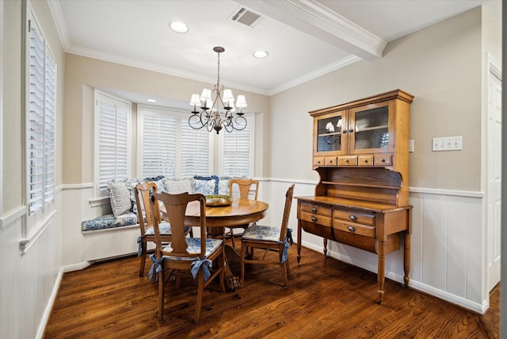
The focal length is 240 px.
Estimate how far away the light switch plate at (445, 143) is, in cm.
218.6
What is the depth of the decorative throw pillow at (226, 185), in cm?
409.8
